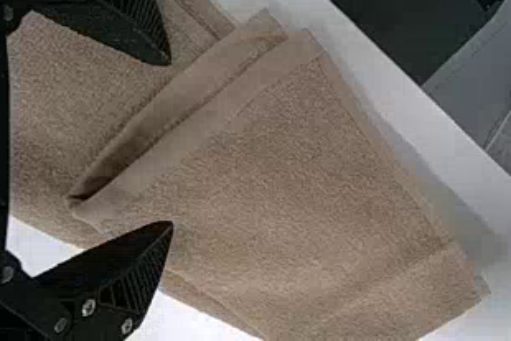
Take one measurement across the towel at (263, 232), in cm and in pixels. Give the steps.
Actual size ≈ 18.3 cm
Opposite edges: (177, 295), (385, 146)
Size in pixels = √((385 - 177)² + (295 - 146)²) = 256 px
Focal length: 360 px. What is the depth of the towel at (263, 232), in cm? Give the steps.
Distance from the camera = focal length · actual size / size in pixels = 360 · 18.3 / 256 = 25.7 cm
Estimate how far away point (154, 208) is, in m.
0.22
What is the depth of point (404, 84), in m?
0.23
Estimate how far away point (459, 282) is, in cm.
30.3
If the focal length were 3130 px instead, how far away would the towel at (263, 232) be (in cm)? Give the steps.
Distance from the camera = focal length · actual size / size in pixels = 3130 · 18.3 / 256 = 223.7 cm
